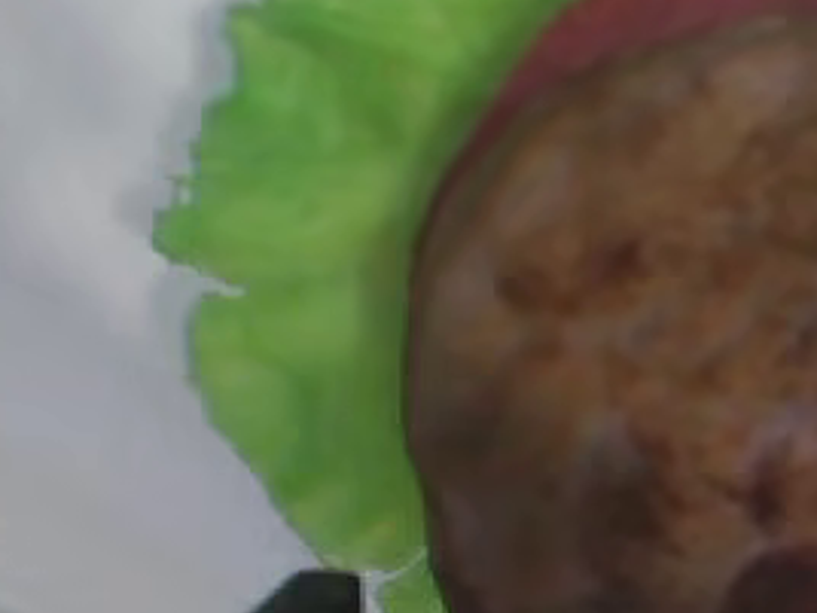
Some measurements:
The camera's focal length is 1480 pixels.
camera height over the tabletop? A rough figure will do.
19 cm.

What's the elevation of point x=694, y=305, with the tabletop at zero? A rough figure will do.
4 cm.

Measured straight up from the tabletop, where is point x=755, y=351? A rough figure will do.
4 cm.

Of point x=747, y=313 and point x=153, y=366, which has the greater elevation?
Point x=747, y=313.

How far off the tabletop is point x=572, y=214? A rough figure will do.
4 cm.

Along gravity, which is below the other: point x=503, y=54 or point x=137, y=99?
Point x=137, y=99.

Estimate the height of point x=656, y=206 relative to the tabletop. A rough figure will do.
4 cm.

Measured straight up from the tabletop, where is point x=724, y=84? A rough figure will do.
4 cm.

